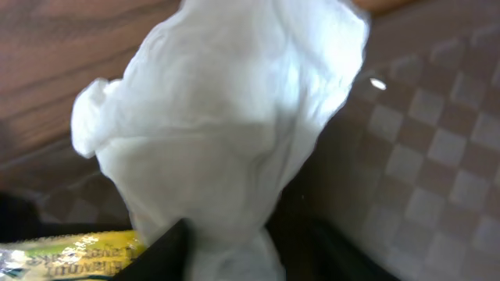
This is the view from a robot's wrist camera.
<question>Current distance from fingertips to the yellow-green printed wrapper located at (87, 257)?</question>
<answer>65 mm</answer>
